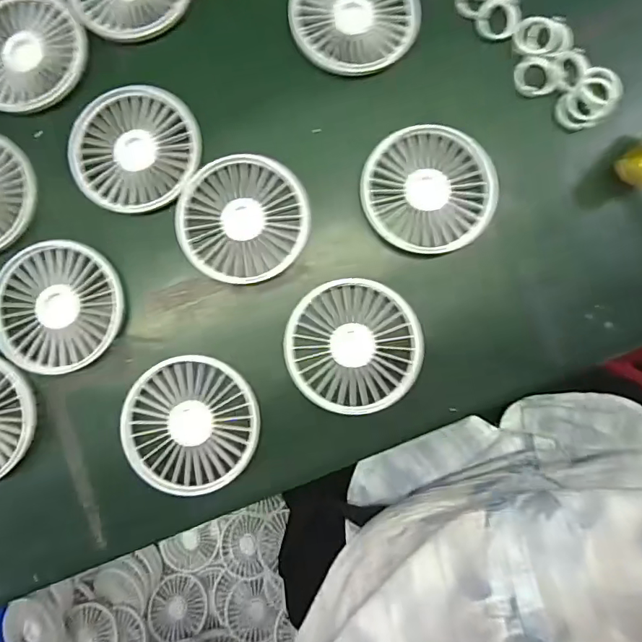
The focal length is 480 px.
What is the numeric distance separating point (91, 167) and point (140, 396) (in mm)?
165

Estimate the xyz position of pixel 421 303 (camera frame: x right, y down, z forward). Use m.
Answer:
(0.070, -0.013, 0.344)

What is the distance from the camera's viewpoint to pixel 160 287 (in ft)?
1.096

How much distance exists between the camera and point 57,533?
0.330m

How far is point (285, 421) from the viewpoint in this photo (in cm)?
34.5

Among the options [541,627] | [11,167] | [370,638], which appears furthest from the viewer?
[11,167]

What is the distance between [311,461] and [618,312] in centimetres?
23.8

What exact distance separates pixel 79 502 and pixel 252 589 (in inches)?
18.63

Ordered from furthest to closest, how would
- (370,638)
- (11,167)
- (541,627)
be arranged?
1. (11,167)
2. (370,638)
3. (541,627)

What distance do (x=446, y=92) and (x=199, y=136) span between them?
181 mm

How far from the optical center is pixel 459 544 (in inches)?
9.77

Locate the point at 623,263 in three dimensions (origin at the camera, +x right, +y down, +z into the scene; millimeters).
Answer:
(213, -42, 352)

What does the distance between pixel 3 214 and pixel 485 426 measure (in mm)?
402

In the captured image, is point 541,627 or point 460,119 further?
point 460,119

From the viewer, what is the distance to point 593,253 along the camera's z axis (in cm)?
35.2

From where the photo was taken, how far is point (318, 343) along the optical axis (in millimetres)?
332

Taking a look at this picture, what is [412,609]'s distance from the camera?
0.798ft

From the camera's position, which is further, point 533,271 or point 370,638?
point 533,271

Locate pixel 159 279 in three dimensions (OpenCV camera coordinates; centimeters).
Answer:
(-11.5, -3.0, 33.4)

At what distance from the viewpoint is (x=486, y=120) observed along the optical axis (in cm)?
34.4

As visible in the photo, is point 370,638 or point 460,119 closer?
point 370,638

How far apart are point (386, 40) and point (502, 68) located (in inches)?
3.36

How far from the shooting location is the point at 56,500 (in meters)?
0.331
